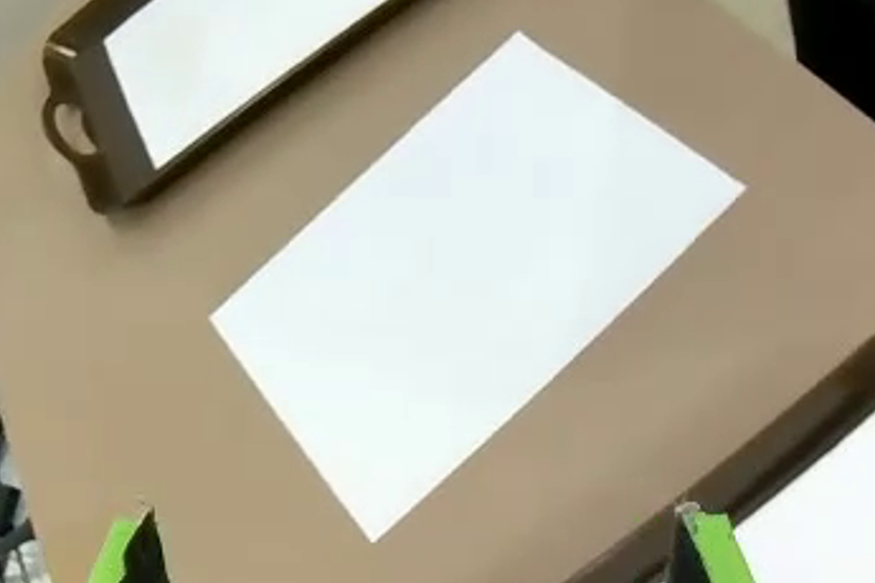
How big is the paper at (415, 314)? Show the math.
Physical size ≈ 29.5 cm
Opposite edges: (291, 432), (633, 110)
Size in pixels = sqrt((633 - 291)^2 + (432 - 110)^2) = 470 px
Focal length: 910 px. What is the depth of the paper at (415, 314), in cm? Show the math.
Depth = focal length * physical size / size in pixels = 910 * 29.5 / 470 = 57.1 cm
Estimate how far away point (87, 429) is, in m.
0.619
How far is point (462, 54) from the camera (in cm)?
64.4
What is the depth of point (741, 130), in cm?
53.0
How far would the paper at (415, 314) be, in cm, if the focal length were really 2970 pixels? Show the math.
Depth = focal length * physical size / size in pixels = 2970 * 29.5 / 470 = 186.4 cm
